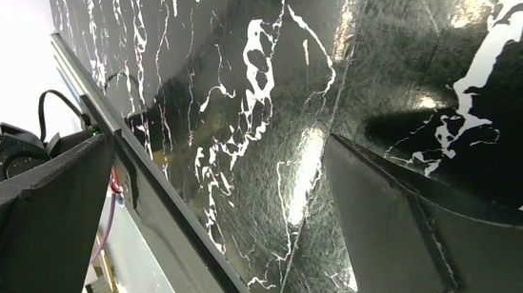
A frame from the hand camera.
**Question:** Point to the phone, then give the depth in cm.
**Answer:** No phone in view, so I can't say.

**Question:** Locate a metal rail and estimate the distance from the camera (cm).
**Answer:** column 170, row 214, 38.0 centimetres

